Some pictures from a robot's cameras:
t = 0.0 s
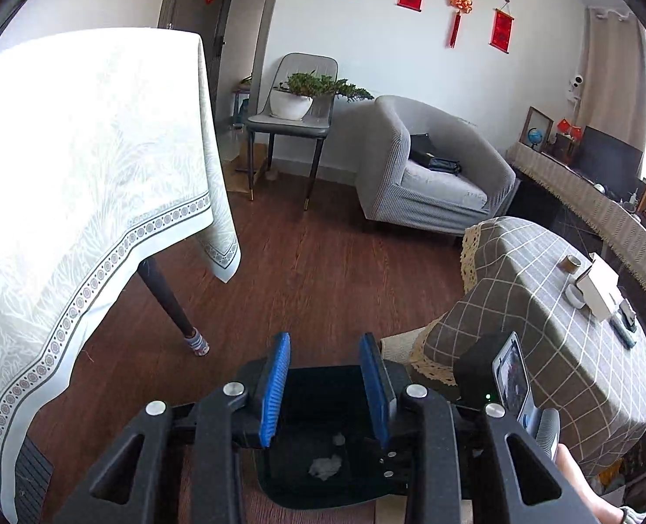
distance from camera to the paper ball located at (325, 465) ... 476 millimetres
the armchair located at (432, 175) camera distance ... 1088 millimetres
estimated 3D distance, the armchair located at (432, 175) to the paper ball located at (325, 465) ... 1154 millimetres
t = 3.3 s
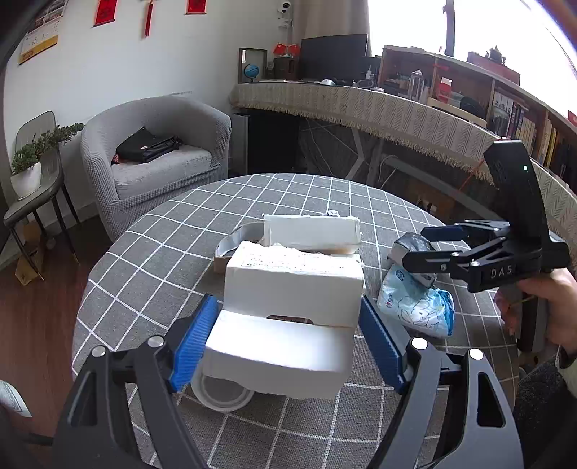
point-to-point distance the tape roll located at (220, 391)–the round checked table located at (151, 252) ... 153 millimetres
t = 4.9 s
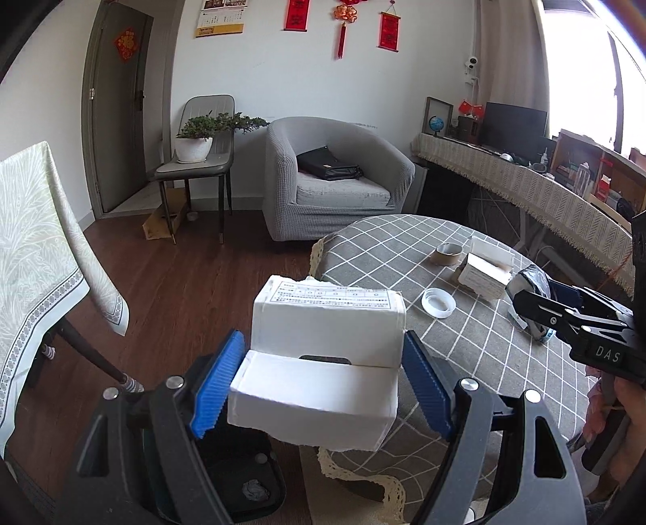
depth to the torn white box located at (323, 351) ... 113 millimetres
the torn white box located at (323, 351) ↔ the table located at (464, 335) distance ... 188 millimetres
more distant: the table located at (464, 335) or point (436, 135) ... point (436, 135)
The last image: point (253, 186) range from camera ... 1569 millimetres
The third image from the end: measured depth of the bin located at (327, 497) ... 405 millimetres
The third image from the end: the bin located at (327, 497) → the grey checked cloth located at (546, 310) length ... 540 millimetres
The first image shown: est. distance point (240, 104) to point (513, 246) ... 3365 millimetres
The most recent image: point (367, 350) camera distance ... 112 millimetres
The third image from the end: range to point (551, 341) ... 197 millimetres
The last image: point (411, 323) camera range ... 233 millimetres
